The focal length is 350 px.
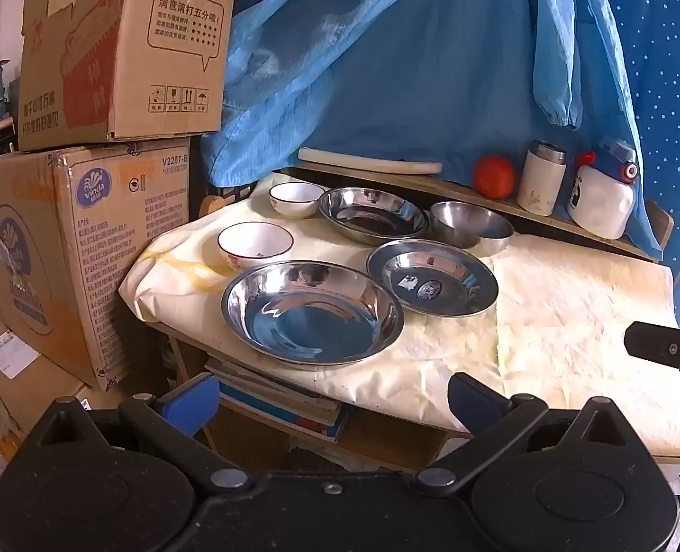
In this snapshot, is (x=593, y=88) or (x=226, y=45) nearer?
(x=226, y=45)

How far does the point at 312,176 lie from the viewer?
0.602 m

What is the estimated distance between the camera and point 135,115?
268 millimetres

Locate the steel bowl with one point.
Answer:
(470, 226)

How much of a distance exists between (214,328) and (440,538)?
28.8cm

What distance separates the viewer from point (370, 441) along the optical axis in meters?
0.388

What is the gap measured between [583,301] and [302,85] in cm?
49.9

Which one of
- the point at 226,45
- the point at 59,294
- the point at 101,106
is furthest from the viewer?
the point at 226,45

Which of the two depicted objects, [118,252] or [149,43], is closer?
[149,43]

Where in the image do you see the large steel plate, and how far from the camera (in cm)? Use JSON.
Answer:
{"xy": [312, 314], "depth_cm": 34.4}

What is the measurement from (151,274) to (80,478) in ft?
1.057

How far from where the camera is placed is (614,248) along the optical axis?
1.550 feet

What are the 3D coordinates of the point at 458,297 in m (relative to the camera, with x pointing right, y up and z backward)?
(0.138, -0.024, -0.397)

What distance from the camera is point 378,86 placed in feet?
1.740

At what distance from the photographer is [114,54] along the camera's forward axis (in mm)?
220

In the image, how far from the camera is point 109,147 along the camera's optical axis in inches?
11.29

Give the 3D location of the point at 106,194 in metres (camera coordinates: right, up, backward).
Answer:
(-0.239, 0.087, -0.300)

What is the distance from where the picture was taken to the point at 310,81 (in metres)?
0.457

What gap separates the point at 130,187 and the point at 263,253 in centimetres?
18.0
